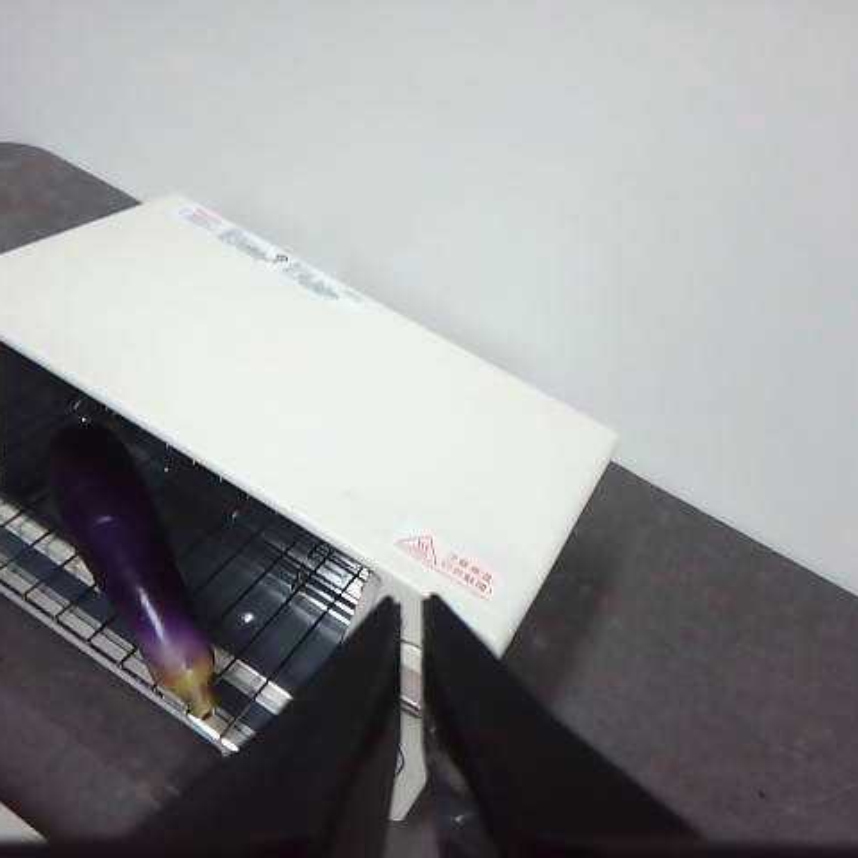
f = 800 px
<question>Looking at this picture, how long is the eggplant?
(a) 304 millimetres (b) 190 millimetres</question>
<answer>(b)</answer>
